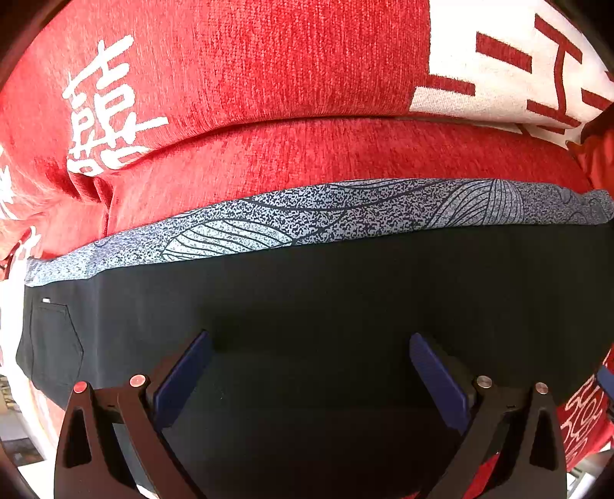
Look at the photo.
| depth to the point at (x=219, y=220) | 12.7cm. |
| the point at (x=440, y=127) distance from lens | 15.6cm. |
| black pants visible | Yes. |
